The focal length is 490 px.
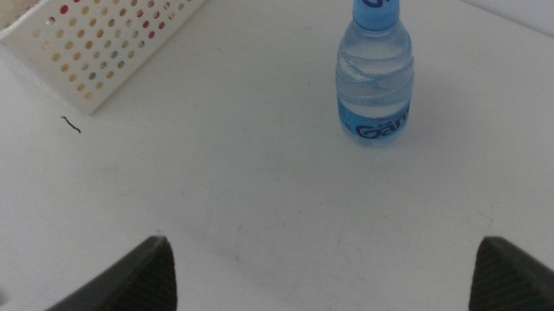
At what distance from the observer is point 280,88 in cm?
50.2

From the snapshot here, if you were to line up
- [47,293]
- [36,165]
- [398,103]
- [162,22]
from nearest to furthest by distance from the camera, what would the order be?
1. [398,103]
2. [47,293]
3. [36,165]
4. [162,22]

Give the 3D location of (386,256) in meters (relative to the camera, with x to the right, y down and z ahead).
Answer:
(0.092, 0.084, 0.408)

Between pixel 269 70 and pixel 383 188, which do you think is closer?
pixel 383 188

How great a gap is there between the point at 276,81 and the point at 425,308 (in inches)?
10.22

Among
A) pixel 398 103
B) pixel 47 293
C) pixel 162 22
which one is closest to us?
pixel 398 103

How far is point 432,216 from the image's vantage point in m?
0.420

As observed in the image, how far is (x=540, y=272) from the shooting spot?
9.5 cm

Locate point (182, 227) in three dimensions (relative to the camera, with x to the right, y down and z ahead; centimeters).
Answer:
(-8.4, 6.4, 44.0)

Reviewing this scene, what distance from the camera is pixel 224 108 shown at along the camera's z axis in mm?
496

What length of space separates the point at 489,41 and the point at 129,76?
38.1 cm

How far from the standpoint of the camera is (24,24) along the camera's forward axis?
37.8 cm

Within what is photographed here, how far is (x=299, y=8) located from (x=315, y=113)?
0.476 feet

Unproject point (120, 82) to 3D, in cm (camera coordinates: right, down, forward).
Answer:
(-16.4, -7.7, 51.8)

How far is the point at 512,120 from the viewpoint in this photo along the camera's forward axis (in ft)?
1.498

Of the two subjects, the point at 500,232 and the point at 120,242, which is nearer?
the point at 500,232

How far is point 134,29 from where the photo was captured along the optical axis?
0.493m

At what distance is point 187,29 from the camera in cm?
55.3

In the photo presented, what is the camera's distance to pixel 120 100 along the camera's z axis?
514 millimetres

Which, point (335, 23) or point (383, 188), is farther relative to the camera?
point (335, 23)

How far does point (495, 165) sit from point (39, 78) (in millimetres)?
409

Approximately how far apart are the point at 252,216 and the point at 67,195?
178mm

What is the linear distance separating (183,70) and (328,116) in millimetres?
166
